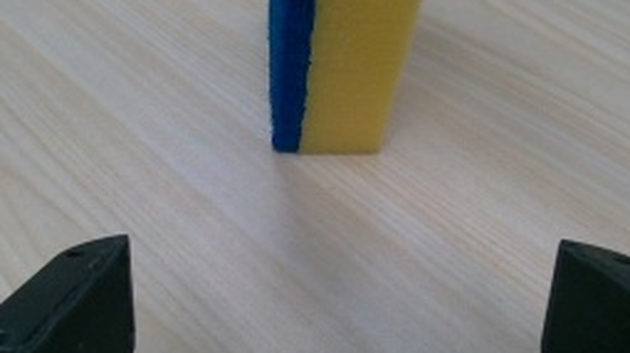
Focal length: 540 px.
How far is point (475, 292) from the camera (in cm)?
14.6
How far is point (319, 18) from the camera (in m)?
0.127
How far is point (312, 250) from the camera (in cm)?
15.1
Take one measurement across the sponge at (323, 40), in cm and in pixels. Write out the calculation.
True size ≈ 3.4 cm
Edges: (270, 40), (408, 40)
Size in the image = 408 - 270 = 138 px
